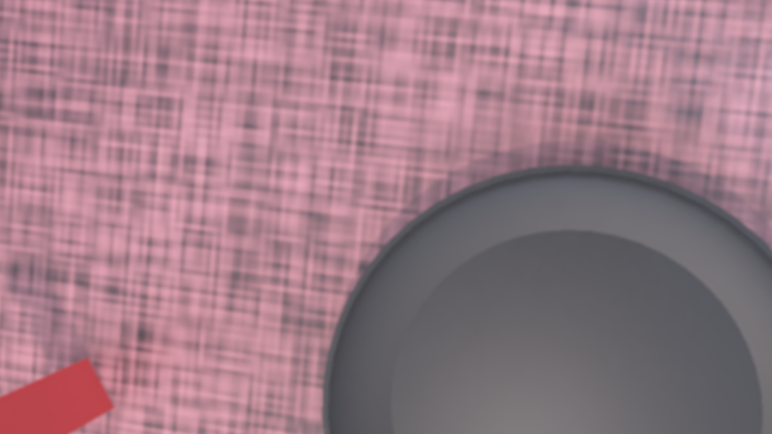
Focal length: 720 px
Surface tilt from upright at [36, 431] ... 0°
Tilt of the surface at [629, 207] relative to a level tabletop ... 22°
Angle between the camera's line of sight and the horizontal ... 75°
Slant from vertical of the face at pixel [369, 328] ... 67°
